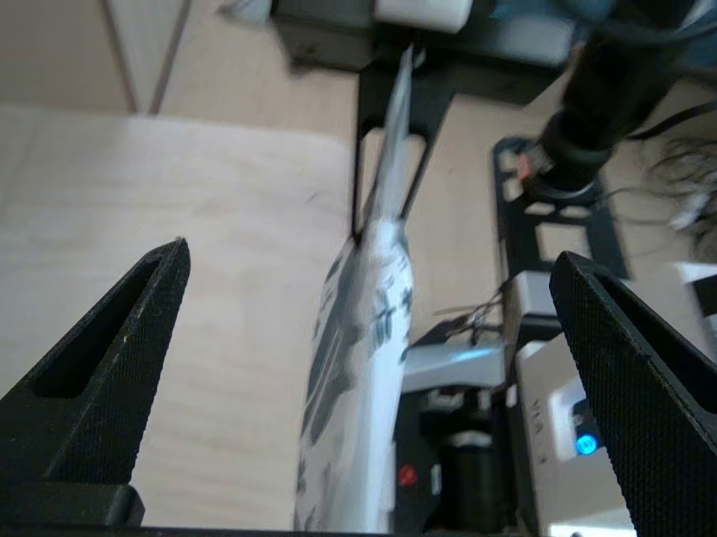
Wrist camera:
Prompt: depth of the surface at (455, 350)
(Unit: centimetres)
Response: 89.3

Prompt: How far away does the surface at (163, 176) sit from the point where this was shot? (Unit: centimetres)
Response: 37.1

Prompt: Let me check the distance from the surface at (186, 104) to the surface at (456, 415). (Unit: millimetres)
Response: 1310

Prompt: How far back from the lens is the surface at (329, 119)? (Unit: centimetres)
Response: 163.6

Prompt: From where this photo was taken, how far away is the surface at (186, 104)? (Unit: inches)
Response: 61.9

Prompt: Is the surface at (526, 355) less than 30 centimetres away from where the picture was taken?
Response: No.

